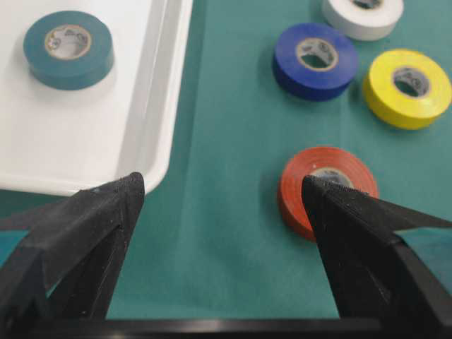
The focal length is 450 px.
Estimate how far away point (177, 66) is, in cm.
34.2
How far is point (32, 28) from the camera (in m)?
0.366
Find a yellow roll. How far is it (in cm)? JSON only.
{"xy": [400, 67], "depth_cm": 39.5}
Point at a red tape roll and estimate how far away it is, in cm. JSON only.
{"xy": [332, 164], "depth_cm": 34.2}
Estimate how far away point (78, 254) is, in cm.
10.5
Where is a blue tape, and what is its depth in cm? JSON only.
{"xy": [314, 85], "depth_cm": 37.7}
